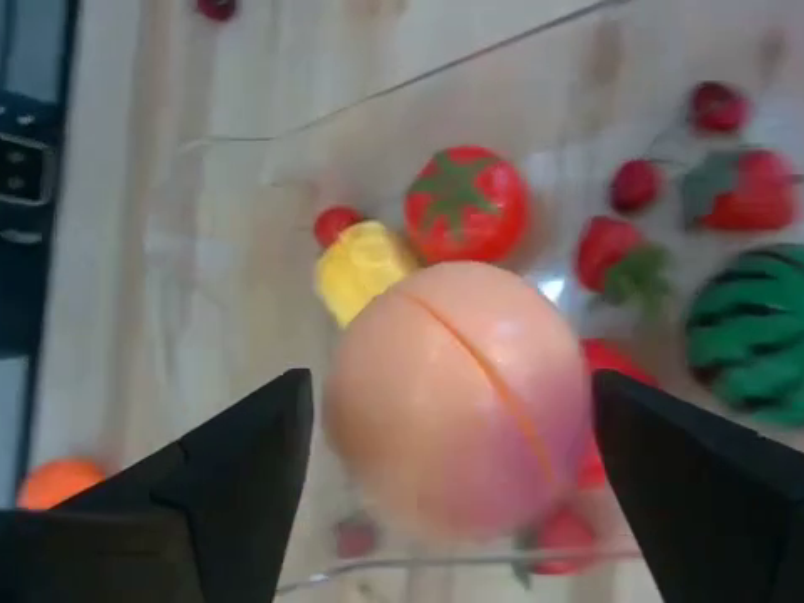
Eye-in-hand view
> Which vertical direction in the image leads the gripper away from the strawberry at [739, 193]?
down
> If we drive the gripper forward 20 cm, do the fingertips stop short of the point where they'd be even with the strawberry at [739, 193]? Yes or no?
no
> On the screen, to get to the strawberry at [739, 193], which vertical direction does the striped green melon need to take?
up
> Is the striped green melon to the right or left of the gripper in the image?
right
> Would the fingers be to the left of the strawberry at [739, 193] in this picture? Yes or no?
yes
